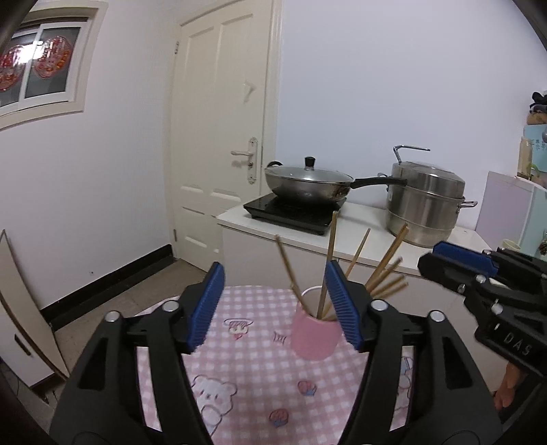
Now find how far the pink cup at <316, 337> is from pixel <400, 119>. Roughly is fine.
88 cm.
Tell me the distance from the viewpoint to the pink checked counter at <253, 370>. Roughly is fine.
26 cm.
Along the viewing direction, how far away is pixel <299, 390>? Roughly is fine.
22 cm.
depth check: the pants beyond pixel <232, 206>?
Not in view.
